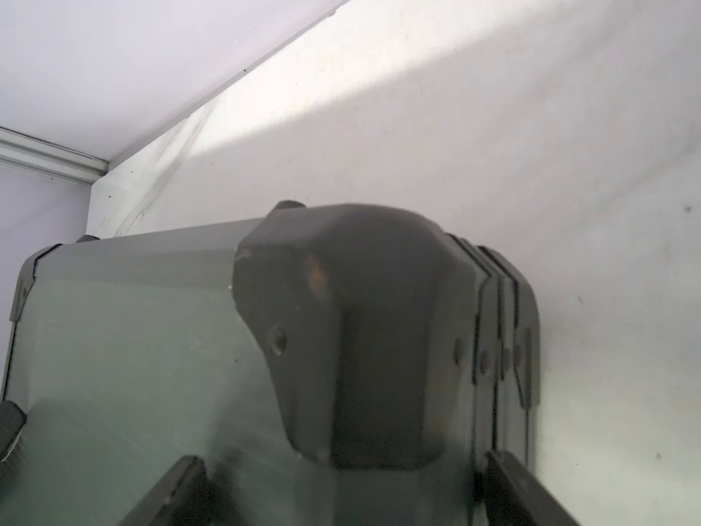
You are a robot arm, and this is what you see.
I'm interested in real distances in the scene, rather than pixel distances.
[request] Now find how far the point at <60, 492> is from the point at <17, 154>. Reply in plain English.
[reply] Straight-line distance, the point at <17, 154> to the point at <60, 492>: 46.8 cm.
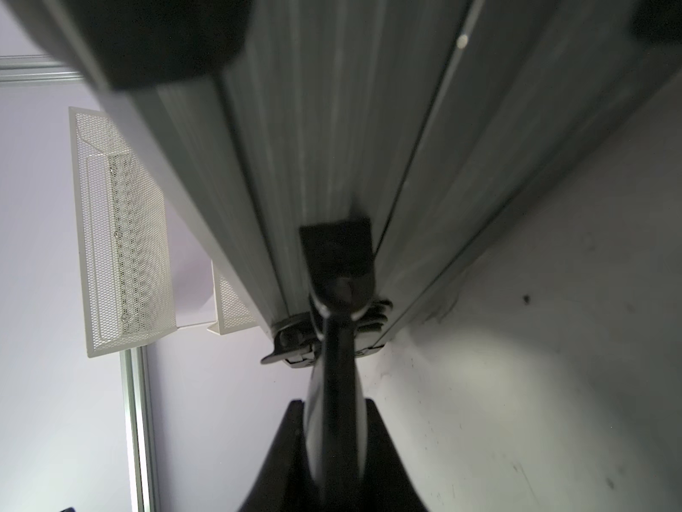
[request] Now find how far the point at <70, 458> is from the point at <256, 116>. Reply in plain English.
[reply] Straight-line distance, the point at <256, 116> to the point at <70, 458>: 75.9 cm.
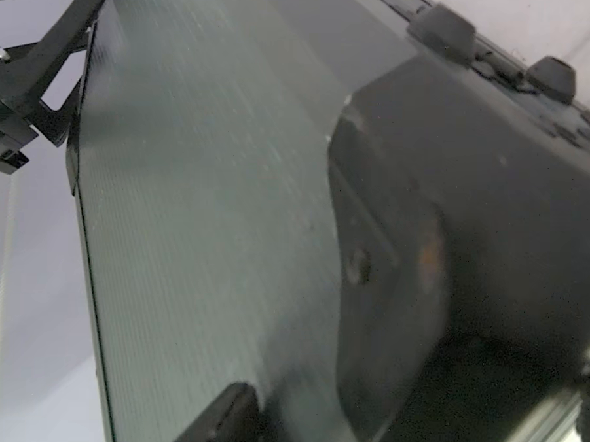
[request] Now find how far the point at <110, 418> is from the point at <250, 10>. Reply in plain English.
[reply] Straight-line distance, the point at <250, 10> to the point at <110, 418>: 16.1 cm.
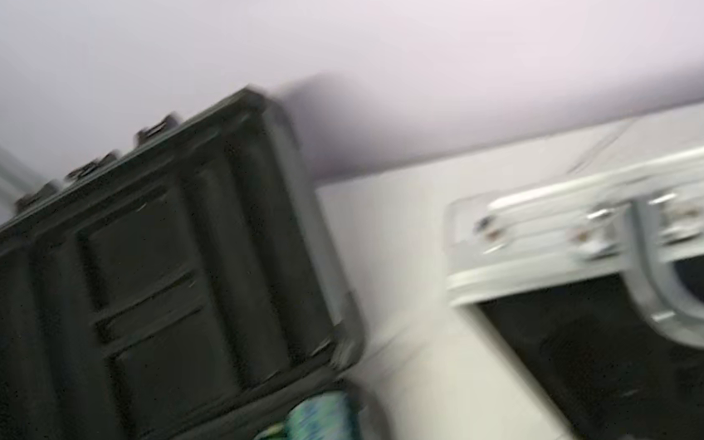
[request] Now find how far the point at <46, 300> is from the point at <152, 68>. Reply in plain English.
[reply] Straight-line distance, the point at <152, 68> to the point at <46, 300>: 21.1 cm.
